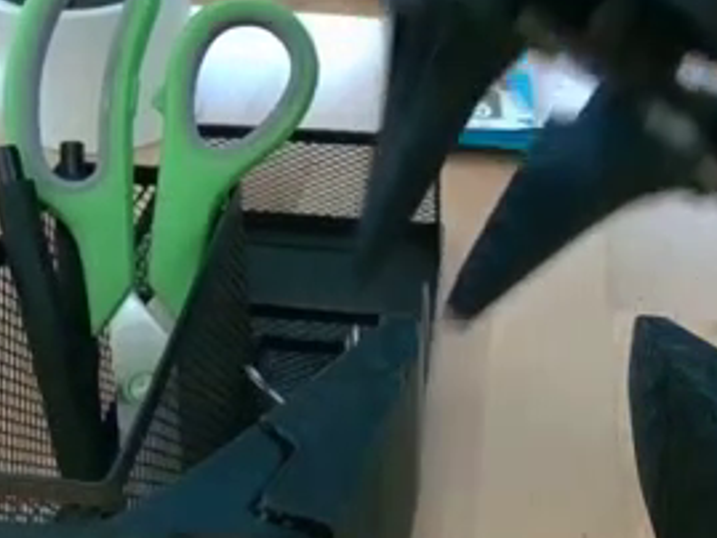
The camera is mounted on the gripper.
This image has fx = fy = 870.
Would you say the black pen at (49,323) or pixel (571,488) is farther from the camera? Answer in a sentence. Comparing pixel (571,488) and the black pen at (49,323), the more distant object is pixel (571,488).
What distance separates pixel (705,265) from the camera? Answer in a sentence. Along the camera's viewing axis, pixel (705,265) is 36.9 cm out.
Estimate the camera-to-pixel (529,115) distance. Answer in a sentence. From where the picture was taken, pixel (529,115) is about 45.4 cm away.
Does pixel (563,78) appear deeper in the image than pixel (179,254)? yes
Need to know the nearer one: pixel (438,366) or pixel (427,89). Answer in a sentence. Comparing pixel (438,366) and pixel (427,89), the smaller distance from the camera belongs to pixel (427,89).
